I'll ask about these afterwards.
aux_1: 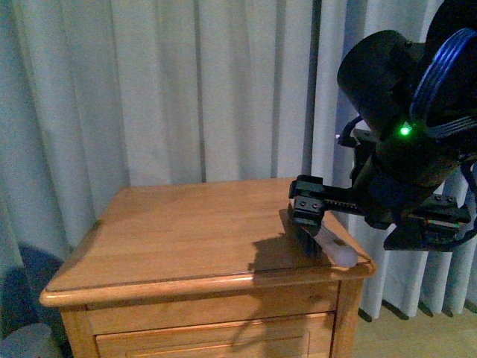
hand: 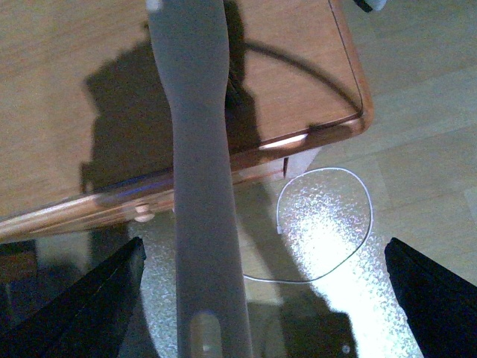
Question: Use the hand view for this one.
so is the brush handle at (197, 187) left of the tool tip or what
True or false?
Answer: True

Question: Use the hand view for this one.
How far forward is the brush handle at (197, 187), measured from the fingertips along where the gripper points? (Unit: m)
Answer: 0.017

